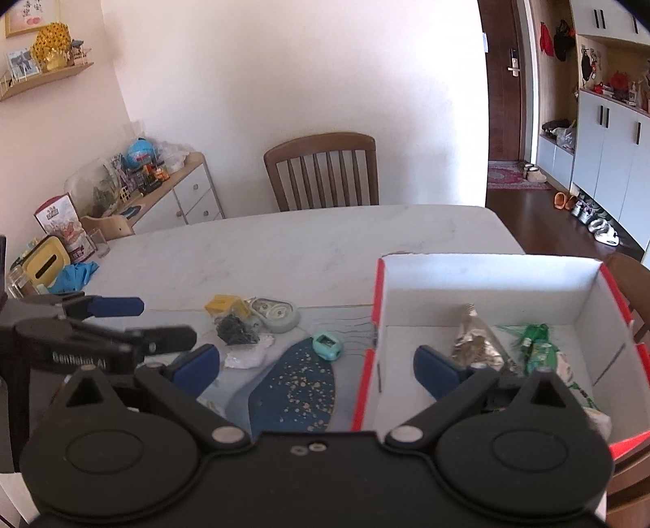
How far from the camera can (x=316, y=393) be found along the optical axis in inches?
12.65

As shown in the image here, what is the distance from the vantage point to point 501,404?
7.6 cm

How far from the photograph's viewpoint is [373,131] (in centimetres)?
112.3

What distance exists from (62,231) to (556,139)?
129.25 inches

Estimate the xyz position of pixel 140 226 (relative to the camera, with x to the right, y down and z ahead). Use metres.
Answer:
(-0.580, -0.166, 0.851)

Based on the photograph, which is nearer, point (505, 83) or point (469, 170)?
point (469, 170)

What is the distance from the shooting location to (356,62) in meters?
0.939

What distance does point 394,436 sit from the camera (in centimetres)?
5.6

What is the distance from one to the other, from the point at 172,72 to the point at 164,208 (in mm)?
656

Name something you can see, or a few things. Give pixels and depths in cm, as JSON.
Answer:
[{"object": "red box", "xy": [488, 284], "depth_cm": 30.0}]

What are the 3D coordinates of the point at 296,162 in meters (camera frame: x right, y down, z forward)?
(-0.094, -0.479, 1.186)

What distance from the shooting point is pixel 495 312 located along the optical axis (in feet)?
1.049

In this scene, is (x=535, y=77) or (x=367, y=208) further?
(x=535, y=77)

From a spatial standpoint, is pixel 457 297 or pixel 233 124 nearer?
pixel 457 297

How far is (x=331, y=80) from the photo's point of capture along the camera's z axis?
1001 mm

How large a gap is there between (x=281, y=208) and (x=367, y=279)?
0.904m

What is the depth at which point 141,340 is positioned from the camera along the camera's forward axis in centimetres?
16.1

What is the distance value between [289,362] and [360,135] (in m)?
0.976
